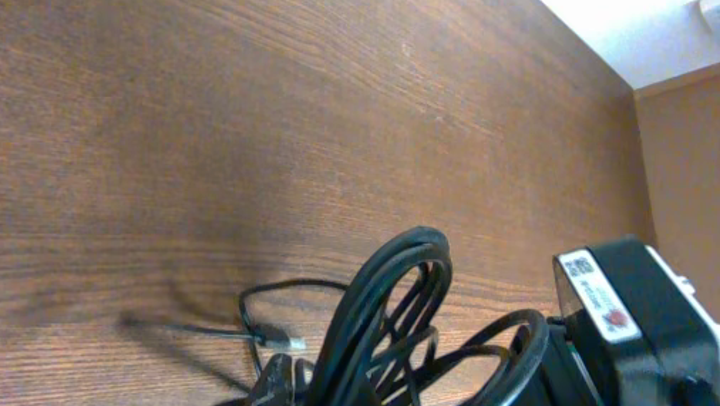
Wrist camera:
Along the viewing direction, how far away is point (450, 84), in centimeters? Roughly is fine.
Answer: 45 centimeters.
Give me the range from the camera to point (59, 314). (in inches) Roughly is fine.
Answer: Maybe 7 inches.
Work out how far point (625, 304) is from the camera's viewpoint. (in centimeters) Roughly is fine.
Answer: 13 centimeters, roughly.
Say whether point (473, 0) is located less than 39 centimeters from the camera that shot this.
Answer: No
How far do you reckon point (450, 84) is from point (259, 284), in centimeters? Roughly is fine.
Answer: Looks like 28 centimeters.
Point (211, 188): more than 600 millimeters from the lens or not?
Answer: No
